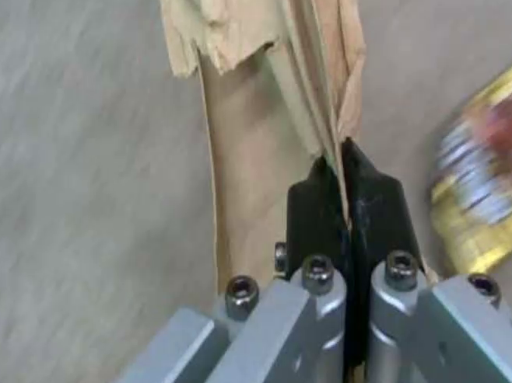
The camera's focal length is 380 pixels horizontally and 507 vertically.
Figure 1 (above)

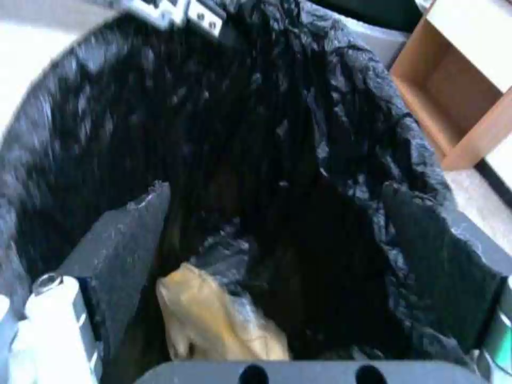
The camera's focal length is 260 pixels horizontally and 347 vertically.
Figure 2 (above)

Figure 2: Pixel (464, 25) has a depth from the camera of 92 cm.
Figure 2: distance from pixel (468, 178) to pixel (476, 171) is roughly 10 cm
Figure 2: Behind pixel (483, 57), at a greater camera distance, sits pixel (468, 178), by 21 cm.
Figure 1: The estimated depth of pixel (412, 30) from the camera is 27 cm.
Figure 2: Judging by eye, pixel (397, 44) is 118 cm from the camera.
